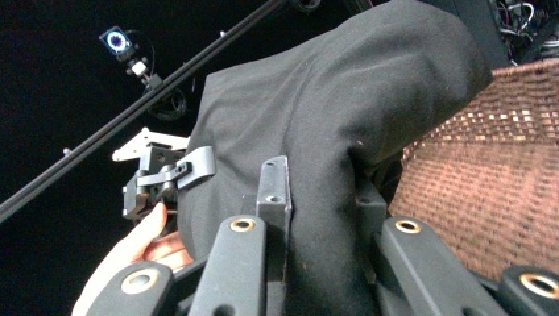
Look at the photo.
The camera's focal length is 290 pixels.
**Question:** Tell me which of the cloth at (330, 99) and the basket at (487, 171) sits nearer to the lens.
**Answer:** The cloth

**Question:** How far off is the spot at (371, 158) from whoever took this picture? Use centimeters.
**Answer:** 8.2 cm

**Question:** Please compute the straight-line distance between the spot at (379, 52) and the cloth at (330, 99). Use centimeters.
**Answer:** 2.4 cm

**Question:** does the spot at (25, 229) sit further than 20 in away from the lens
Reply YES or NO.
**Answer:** YES

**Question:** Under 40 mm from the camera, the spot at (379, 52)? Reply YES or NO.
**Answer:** NO

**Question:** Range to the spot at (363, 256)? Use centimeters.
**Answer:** 7.5 cm

